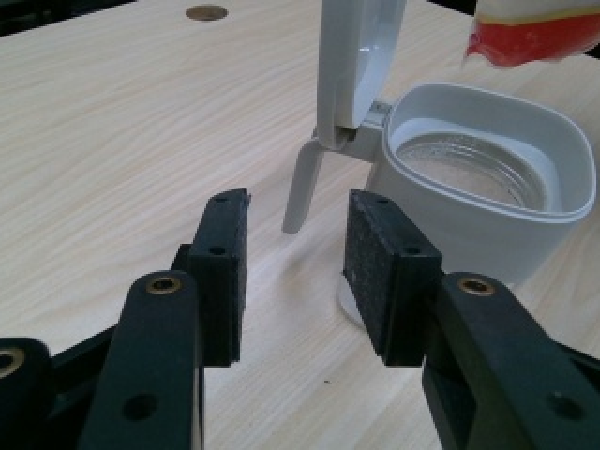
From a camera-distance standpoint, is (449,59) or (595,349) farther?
(449,59)

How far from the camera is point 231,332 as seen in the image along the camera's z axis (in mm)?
84

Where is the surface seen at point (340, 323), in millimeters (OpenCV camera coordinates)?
(21, 52, 217)

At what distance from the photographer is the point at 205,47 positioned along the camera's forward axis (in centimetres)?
41.3

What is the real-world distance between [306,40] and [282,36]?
2.7 centimetres

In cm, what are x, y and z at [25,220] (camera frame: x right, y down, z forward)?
(-17.2, -0.3, 24.2)

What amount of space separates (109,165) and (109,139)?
1.26 inches

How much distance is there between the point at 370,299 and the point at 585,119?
38.2cm

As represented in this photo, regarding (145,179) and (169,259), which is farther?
(145,179)

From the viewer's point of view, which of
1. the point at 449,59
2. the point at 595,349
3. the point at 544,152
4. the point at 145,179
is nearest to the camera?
the point at 544,152

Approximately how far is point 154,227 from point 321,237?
10.4cm

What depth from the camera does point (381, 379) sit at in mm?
199

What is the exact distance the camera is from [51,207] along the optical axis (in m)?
0.251

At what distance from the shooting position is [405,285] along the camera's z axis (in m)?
0.082

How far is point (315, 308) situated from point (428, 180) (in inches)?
4.24

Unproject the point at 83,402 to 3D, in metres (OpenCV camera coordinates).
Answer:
(-0.034, 0.028, 0.062)

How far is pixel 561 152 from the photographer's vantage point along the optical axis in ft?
0.557

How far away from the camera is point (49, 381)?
0.058m

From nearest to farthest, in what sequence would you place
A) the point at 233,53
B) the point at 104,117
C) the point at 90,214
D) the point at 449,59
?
the point at 90,214
the point at 104,117
the point at 233,53
the point at 449,59

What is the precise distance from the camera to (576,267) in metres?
0.259

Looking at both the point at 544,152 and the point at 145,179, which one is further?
the point at 145,179

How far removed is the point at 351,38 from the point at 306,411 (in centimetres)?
15.5

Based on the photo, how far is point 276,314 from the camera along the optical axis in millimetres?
217
